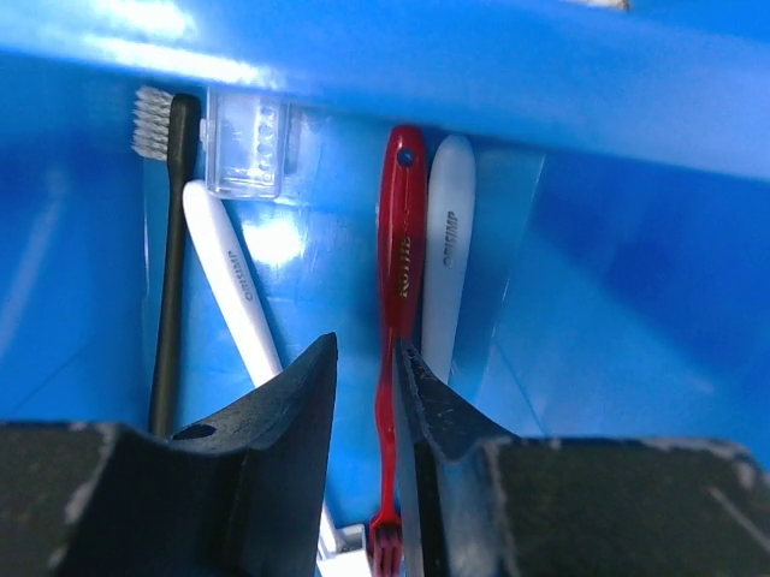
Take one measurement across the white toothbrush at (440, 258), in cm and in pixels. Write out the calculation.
Physical span ≈ 1.3 cm
Edges: (426, 258), (467, 260)
Span in the image = √((467 - 426)² + (260 - 258)²) = 41 px
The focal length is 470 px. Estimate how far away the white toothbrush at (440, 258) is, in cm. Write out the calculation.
Depth = focal length × physical span / span in the image = 470 × 1.3 / 41 = 14.9 cm
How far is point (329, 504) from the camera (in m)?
0.202
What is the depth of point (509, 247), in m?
0.161
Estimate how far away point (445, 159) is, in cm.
13.8
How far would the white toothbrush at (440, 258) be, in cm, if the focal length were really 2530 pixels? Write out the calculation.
Depth = focal length × physical span / span in the image = 2530 × 1.3 / 41 = 80.2 cm
